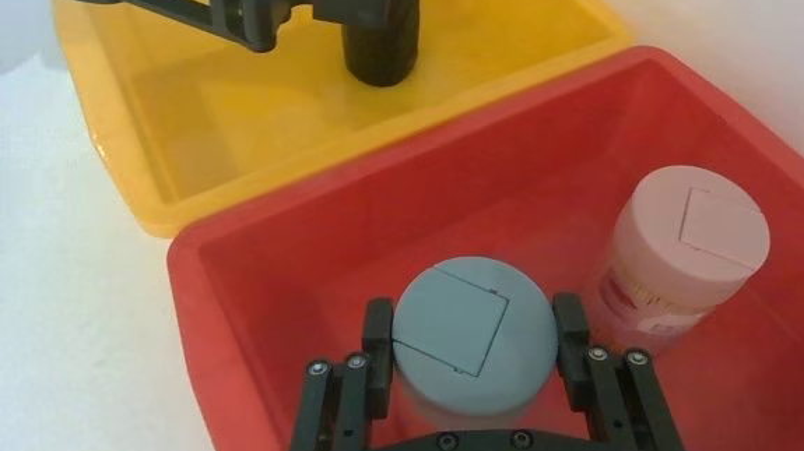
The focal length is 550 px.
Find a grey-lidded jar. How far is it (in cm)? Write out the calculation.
Position in the image: (476, 334)
Edges: (393, 336), (557, 336)
Span in the image = 557 - 393 = 164 px
Real span ≈ 4.8 cm
Distance = focal length × real span / span in the image = 550 × 4.8 / 164 = 16.1 cm
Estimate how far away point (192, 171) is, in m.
0.29
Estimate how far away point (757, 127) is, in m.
0.25
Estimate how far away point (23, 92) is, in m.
0.32
